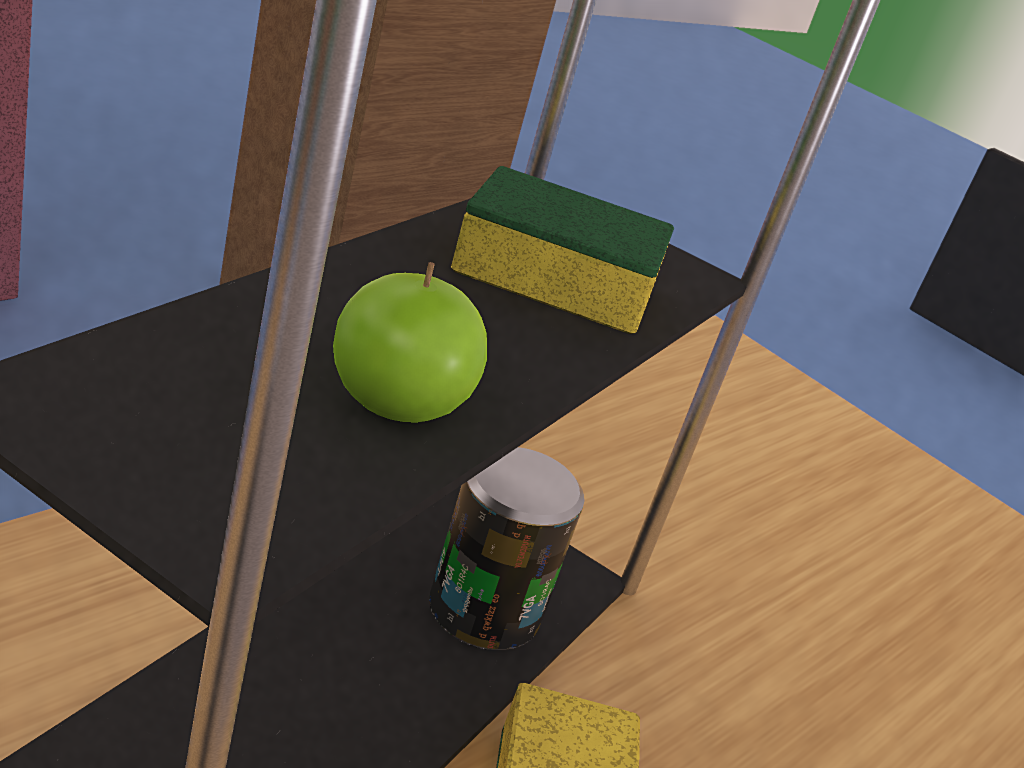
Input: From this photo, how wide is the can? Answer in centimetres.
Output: 7.2 cm, roughly.
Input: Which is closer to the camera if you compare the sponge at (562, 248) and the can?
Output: That's the sponge.
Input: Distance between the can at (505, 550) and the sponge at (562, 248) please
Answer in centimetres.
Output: They're about 19.4 cm apart.
